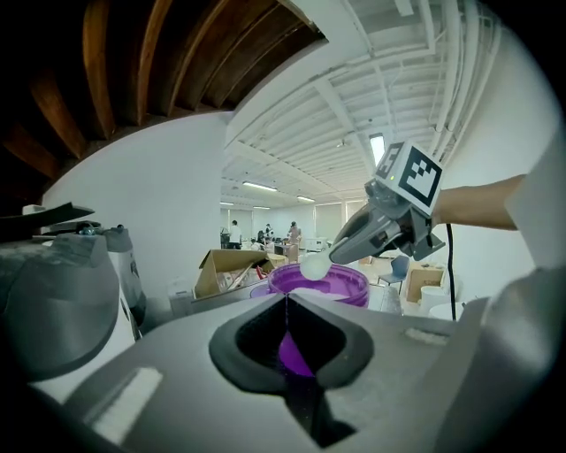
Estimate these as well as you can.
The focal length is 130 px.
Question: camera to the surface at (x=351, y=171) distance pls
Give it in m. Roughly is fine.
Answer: 3.0

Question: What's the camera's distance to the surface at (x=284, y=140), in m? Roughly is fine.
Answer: 2.1

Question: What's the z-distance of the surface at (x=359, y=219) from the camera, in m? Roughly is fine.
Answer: 0.2

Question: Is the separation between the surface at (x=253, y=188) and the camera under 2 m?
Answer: no

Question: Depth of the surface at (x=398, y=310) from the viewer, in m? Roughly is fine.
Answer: 0.3

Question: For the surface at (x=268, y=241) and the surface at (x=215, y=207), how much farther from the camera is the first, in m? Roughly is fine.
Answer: 3.2

